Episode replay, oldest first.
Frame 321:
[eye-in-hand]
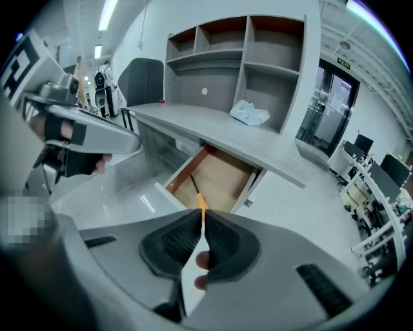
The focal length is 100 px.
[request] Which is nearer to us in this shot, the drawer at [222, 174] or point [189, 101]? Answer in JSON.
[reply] {"value": "drawer at [222, 174]"}
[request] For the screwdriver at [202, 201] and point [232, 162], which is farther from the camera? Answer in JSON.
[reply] {"value": "point [232, 162]"}
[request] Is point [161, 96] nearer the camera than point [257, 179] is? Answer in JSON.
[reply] {"value": false}
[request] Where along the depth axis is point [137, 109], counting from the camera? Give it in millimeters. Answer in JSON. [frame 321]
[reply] {"value_mm": 487}
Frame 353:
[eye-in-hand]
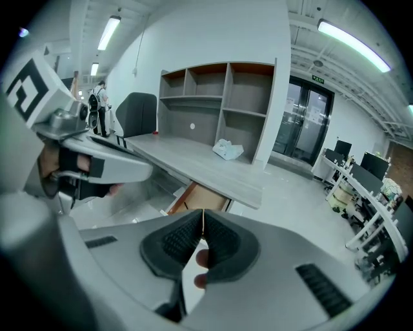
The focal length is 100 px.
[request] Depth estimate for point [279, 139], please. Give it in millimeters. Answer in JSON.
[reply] {"value_mm": 2517}
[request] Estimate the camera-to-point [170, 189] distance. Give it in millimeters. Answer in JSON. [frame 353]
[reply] {"value_mm": 889}
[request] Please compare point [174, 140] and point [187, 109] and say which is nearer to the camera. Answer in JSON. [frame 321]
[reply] {"value": "point [187, 109]"}
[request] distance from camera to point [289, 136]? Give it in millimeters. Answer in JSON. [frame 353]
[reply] {"value_mm": 2328}
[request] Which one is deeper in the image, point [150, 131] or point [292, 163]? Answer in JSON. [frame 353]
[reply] {"value": "point [292, 163]"}
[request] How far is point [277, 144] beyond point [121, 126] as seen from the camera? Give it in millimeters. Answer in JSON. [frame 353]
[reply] {"value_mm": 1897}
